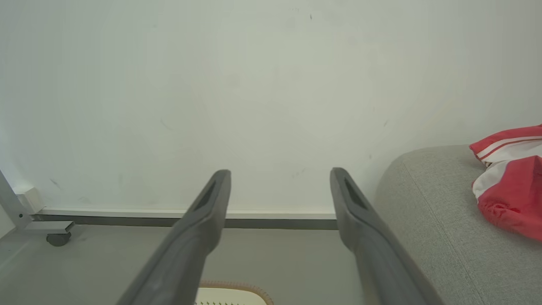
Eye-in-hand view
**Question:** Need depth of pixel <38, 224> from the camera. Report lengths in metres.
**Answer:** 0.786 m

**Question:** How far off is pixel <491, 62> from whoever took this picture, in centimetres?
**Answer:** 48.5 cm

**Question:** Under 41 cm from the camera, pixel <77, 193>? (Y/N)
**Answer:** N

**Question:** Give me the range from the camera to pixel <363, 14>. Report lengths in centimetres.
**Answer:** 49.9 cm

